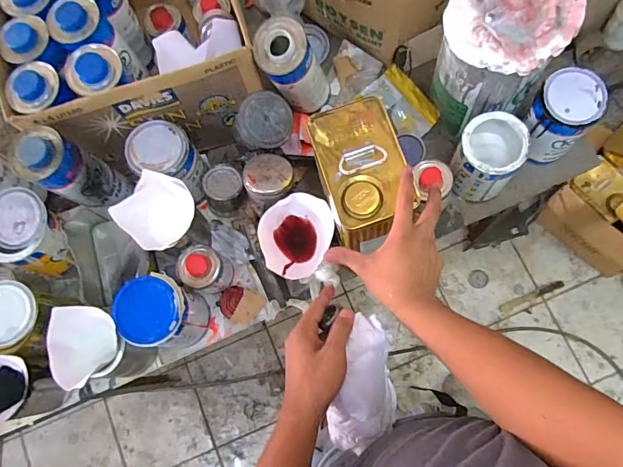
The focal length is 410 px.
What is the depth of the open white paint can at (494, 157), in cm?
69.3
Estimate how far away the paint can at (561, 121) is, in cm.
68.8
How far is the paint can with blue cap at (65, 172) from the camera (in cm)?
67.0
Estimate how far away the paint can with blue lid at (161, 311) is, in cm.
66.7
